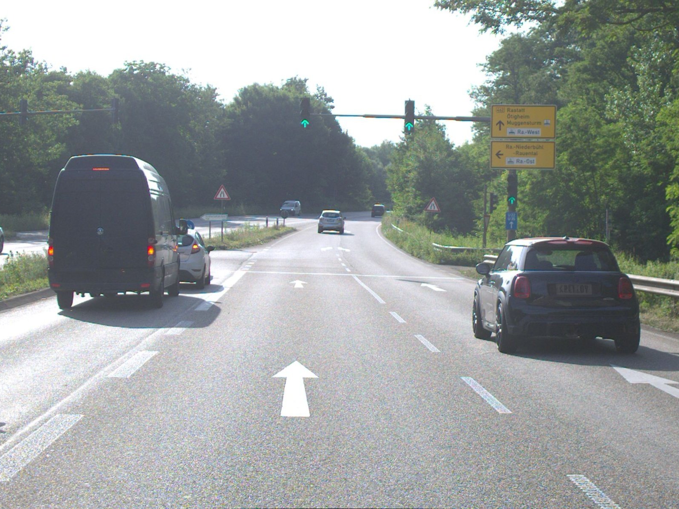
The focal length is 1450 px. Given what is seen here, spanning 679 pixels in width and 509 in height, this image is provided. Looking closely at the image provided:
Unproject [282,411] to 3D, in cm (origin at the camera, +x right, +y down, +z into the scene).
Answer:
(-48, 132, 1227)

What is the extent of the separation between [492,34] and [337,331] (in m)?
12.0

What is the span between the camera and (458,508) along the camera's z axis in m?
8.16

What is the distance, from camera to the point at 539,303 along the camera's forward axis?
16.9 metres

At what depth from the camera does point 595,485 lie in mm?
8932

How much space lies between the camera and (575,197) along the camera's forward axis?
75905mm

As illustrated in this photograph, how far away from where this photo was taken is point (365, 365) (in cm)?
1620

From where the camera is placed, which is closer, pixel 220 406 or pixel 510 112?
pixel 220 406

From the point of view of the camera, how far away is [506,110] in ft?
169

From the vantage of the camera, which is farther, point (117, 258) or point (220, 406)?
point (117, 258)

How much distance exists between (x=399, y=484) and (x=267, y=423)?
9.22 feet

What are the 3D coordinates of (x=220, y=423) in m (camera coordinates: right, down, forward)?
(-0.95, 1.33, 11.58)

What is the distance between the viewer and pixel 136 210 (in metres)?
26.1

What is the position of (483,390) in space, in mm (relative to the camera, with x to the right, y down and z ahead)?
(1399, 1306, 14128)

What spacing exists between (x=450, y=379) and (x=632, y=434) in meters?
4.04

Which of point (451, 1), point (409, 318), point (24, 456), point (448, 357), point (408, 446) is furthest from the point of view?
point (451, 1)

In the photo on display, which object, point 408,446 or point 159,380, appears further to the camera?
point 159,380

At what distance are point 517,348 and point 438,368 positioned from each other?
1.40 m

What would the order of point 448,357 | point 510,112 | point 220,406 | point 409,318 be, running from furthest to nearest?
1. point 510,112
2. point 409,318
3. point 448,357
4. point 220,406

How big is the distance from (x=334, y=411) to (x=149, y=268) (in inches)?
557

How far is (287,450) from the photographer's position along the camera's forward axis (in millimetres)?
10131

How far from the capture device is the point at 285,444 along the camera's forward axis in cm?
1040

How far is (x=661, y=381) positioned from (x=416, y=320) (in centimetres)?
989
